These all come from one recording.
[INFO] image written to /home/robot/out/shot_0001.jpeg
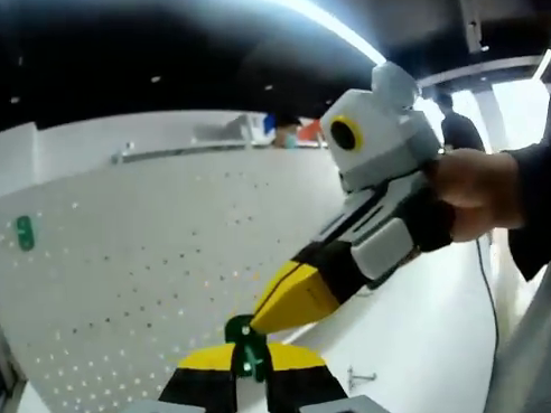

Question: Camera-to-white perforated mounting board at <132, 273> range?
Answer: 255 millimeters

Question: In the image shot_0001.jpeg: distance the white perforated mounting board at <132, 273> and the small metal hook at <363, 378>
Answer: 356 millimeters

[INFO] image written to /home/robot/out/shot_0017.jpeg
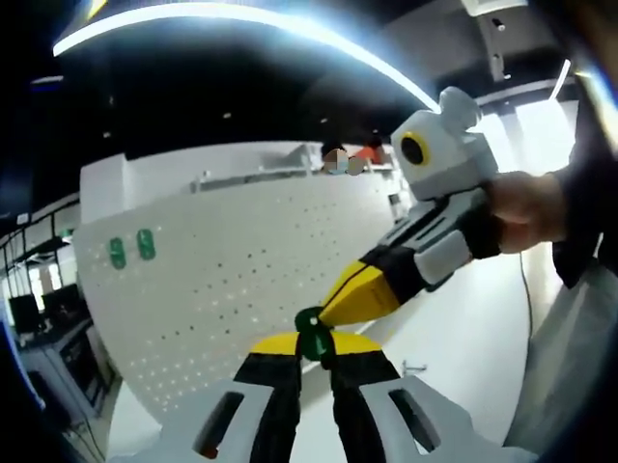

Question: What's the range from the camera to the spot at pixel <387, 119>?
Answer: 3533 millimeters

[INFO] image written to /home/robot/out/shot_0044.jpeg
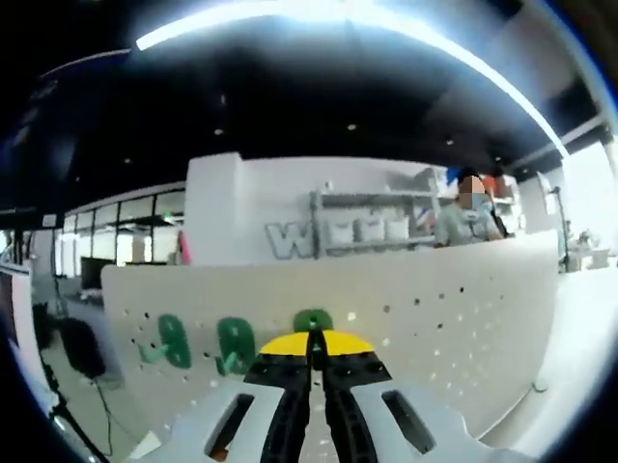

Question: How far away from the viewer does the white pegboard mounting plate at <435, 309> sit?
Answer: 134 millimeters

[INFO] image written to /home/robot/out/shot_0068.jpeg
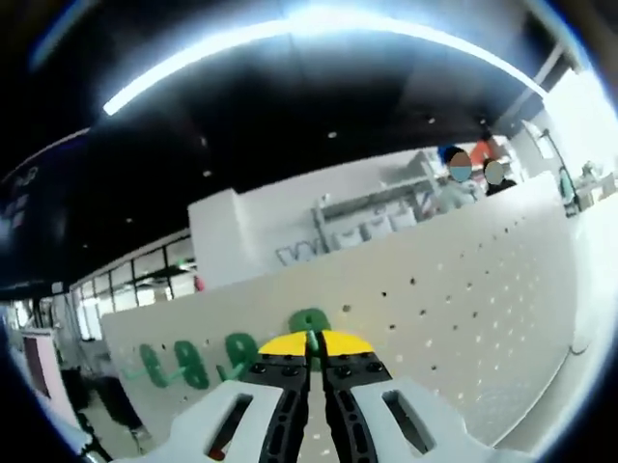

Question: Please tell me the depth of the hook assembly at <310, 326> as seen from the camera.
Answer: 117 millimeters

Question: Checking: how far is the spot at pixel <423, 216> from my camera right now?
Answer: 2514 millimeters

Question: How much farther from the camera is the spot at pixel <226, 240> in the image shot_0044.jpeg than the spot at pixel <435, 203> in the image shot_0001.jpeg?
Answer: 2177 millimeters

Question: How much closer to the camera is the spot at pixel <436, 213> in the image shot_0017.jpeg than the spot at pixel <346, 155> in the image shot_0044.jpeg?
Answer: 2564 millimeters

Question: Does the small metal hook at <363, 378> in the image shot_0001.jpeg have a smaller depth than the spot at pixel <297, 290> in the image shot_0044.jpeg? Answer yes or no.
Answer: No

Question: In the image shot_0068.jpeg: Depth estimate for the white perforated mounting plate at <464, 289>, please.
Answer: 126 millimeters

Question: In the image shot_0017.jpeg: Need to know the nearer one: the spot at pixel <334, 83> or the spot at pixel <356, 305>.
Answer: The spot at pixel <356, 305>

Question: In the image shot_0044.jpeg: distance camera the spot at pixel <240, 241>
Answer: 2404 millimeters

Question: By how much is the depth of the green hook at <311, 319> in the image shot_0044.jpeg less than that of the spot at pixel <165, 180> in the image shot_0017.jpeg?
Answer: 1946 millimeters

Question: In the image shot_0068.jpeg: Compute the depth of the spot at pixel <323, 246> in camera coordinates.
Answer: 2489 millimeters

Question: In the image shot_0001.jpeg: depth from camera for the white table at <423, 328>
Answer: 330 millimeters

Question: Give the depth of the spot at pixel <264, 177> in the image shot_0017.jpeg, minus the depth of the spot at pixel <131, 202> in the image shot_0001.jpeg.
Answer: 2207 millimeters

